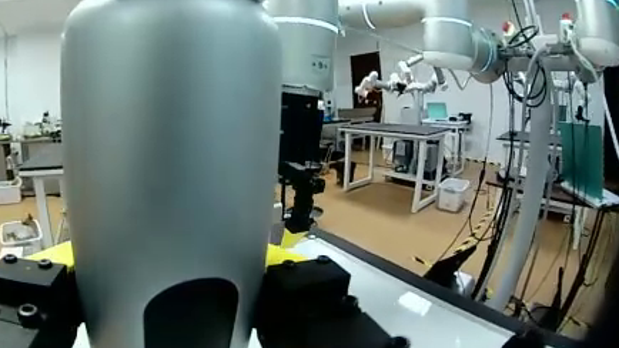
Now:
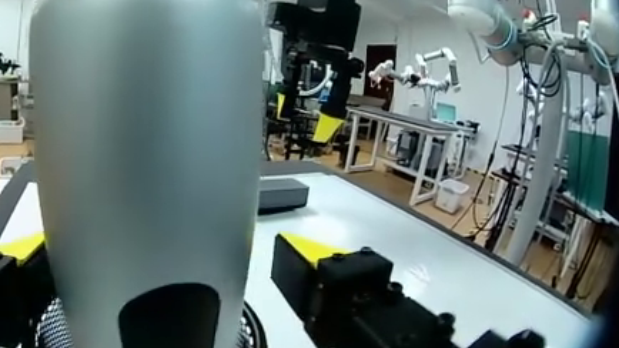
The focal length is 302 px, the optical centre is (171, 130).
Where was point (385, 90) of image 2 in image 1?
[373, 102]
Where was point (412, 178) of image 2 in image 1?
[412, 184]
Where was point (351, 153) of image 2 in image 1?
[348, 169]
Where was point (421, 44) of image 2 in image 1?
[403, 47]
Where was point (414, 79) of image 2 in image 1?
[400, 87]
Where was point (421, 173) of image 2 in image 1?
[420, 177]
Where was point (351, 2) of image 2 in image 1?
[312, 113]
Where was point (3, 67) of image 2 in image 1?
out of view
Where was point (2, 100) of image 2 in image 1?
out of view
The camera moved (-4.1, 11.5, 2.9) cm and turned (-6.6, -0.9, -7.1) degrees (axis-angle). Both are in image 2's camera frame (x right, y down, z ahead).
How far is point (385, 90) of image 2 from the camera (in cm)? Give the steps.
Same point in image 1: (373, 102)
Lens distortion: too large to triangulate
Depth ≈ 504.1 cm
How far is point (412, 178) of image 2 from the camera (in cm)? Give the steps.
Same point in image 1: (412, 184)
Lens distortion: too large to triangulate
Depth ≈ 285.6 cm
